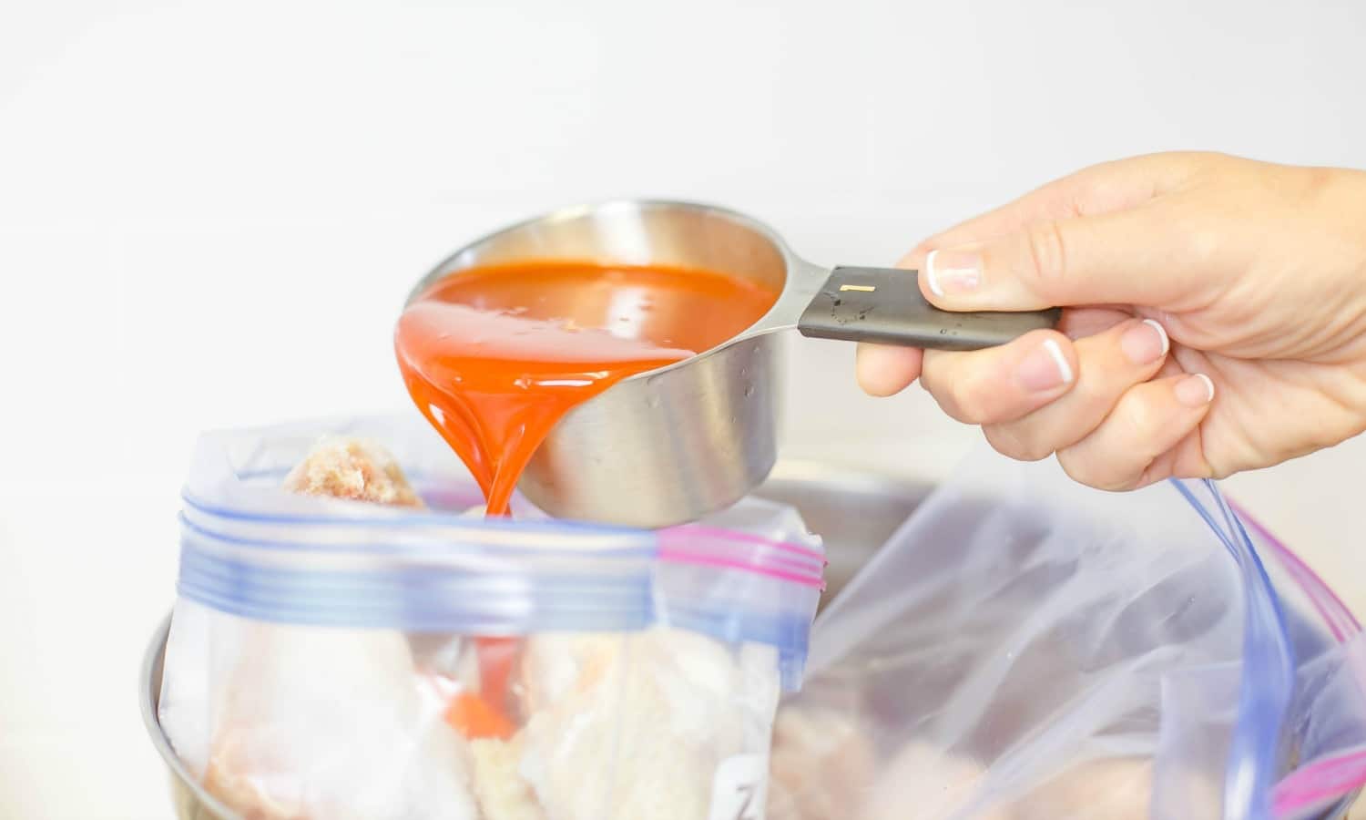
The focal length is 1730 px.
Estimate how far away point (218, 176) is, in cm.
48.8
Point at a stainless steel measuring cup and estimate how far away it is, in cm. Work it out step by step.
Pixel: (720, 387)
Edge pixels: (524, 475), (1054, 311)
Apparent span = √((1054 - 524)² + (475 - 311)²) = 555 px
Actual span ≈ 12.7 cm
Distance = focal length · actual span / apparent span = 1730 · 12.7 / 555 = 39.6 cm
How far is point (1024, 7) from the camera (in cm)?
50.1
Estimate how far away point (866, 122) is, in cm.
51.0
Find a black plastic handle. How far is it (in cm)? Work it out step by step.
Pixel: (906, 314)
Edge pixels: (810, 303), (1056, 325)
Apparent span = √((1056 - 810)² + (325 - 303)²) = 247 px
Actual span ≈ 5.3 cm
Distance = focal length · actual span / apparent span = 1730 · 5.3 / 247 = 37.1 cm
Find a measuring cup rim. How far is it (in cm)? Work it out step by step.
Pixel: (638, 205)
Edge pixels: (433, 265), (808, 265)
Apparent span = 808 - 433 = 375 px
Actual span ≈ 9.1 cm
Distance = focal length · actual span / apparent span = 1730 · 9.1 / 375 = 42.0 cm
